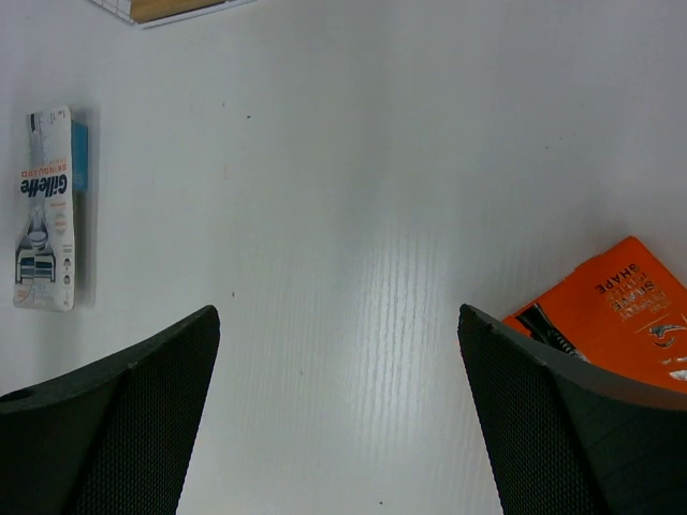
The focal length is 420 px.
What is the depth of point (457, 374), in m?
0.246
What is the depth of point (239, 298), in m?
0.323
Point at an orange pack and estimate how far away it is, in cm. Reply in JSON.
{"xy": [616, 313], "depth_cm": 19.1}
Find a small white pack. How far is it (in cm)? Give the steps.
Pixel: (56, 174)
Opposite edges: (38, 307), (60, 107)
Span in pixels = sqrt((60 - 38)**2 + (307 - 107)**2) = 201 px
True span ~ 20.0 cm
Depth = focal length * true span / span in pixels = 420 * 20.0 / 201 = 41.8 cm
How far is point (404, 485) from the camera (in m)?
0.259
